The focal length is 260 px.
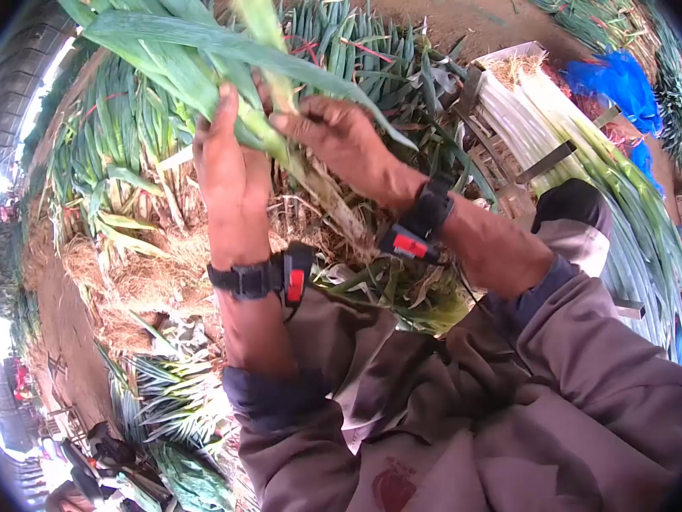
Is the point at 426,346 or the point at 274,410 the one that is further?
the point at 426,346

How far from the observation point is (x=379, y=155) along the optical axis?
241mm

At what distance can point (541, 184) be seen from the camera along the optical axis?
1.611ft

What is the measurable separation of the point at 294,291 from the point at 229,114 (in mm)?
190

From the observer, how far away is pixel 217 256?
0.765 ft

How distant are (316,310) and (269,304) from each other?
0.412 feet

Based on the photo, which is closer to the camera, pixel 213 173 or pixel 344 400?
pixel 213 173

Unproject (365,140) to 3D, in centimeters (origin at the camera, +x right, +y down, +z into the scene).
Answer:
(2.4, -11.1, 23.6)

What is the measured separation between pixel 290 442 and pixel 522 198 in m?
0.720

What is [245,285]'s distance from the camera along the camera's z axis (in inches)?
9.34

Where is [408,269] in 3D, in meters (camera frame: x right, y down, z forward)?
(0.180, 0.037, 0.683)

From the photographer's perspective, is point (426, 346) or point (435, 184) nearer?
point (435, 184)

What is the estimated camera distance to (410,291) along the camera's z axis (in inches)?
26.07

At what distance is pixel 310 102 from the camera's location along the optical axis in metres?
0.241

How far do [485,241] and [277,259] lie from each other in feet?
0.714

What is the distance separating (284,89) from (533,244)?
30.5 centimetres

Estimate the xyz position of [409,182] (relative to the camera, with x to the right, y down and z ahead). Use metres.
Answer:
(0.066, -0.071, 0.242)

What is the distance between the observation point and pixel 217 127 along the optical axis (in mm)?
199

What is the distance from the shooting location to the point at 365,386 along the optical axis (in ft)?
1.248

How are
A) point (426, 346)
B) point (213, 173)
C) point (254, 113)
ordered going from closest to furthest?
1. point (213, 173)
2. point (254, 113)
3. point (426, 346)

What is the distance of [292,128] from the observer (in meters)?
0.246

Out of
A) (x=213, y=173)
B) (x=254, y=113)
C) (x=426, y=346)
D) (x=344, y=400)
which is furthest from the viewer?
(x=426, y=346)

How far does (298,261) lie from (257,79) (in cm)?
20.2
